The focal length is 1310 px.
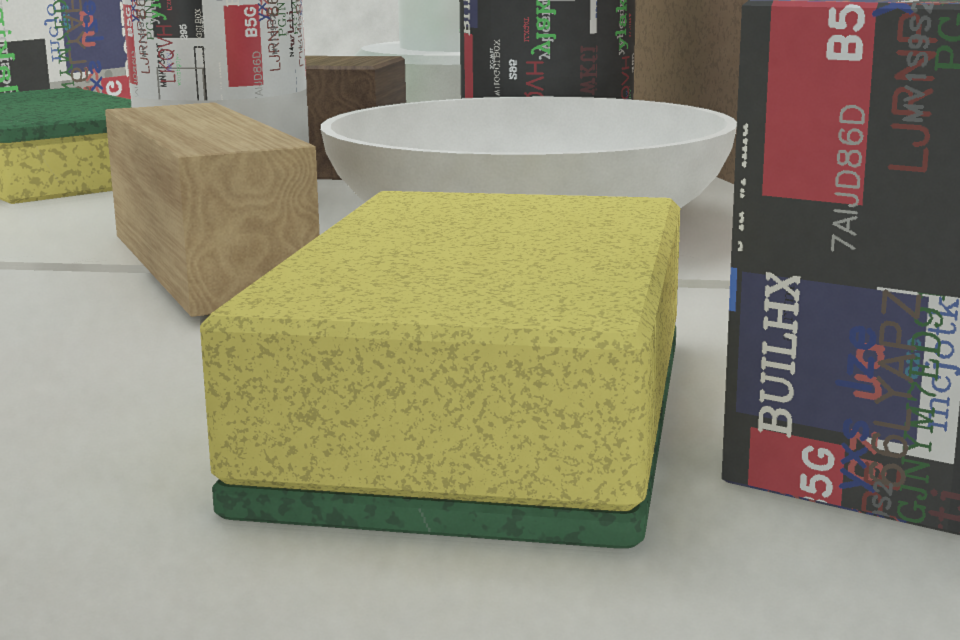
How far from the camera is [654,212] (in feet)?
0.930

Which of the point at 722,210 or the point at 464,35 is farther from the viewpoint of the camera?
the point at 464,35

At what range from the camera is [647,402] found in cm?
20.2

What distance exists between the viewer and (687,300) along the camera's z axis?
34.6cm

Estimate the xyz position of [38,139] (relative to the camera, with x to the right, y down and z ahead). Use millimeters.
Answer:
(-158, -65, 471)

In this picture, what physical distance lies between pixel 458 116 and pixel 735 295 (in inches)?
10.14

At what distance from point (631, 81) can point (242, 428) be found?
0.313 meters

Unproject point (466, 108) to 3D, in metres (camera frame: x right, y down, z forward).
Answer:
(-0.005, -0.075, 0.465)

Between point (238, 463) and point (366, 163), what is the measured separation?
0.170m

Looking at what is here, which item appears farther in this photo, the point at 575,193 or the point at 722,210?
the point at 722,210

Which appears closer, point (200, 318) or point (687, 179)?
point (200, 318)

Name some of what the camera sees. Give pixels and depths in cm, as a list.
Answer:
- sponge (453,370): 20.3 cm

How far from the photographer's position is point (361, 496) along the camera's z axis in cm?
21.3

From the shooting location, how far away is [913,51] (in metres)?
0.195

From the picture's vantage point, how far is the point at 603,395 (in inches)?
7.85

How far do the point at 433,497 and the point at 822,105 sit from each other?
8.7 cm

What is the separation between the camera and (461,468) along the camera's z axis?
207 millimetres

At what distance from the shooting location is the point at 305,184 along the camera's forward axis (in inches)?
13.06
